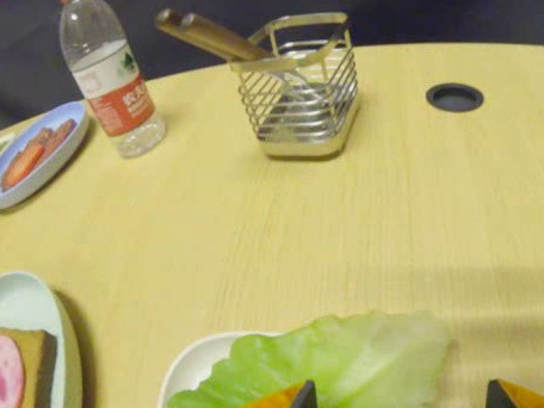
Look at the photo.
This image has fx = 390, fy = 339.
Input: Need the farther of the spot at pixel (302, 185) and the spot at pixel (181, 338) from the camera. Reply in plain English.
Output: Out of the spot at pixel (302, 185) and the spot at pixel (181, 338), the one further from the camera is the spot at pixel (302, 185).
Input: What's the depth of the spot at pixel (344, 218) in this frame? Measure in mm. Reply in plain English.
Output: The spot at pixel (344, 218) has a depth from the camera of 262 mm.
Input: Need depth of the spot at pixel (172, 220) from the camera. Measure in mm. Reply in plain English.
Output: The estimated depth of the spot at pixel (172, 220) from the camera is 317 mm.
Input: Is the spot at pixel (451, 66) less than 600 mm from the camera? Answer yes or no.
Output: Yes
